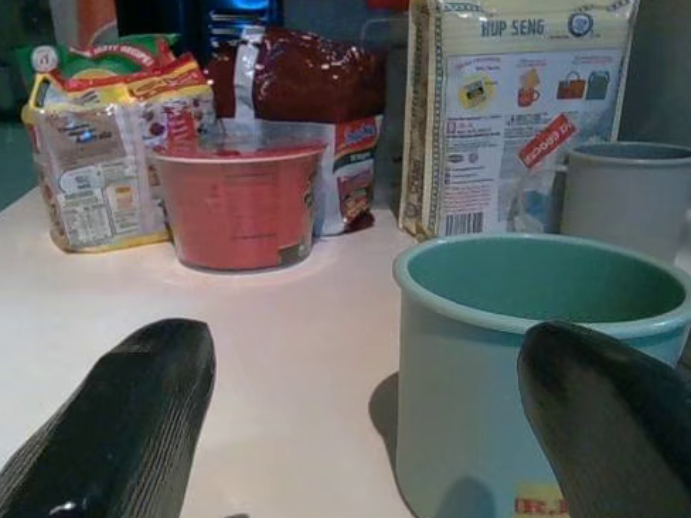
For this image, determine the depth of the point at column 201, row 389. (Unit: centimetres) 9.7 cm
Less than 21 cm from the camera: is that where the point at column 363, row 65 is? no
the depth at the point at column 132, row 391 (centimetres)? 6.9 cm
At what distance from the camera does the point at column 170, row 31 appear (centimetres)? 56.7 cm
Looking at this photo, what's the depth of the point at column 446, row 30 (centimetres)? 40.8 cm
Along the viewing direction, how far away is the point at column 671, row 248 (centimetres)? 40.3 cm
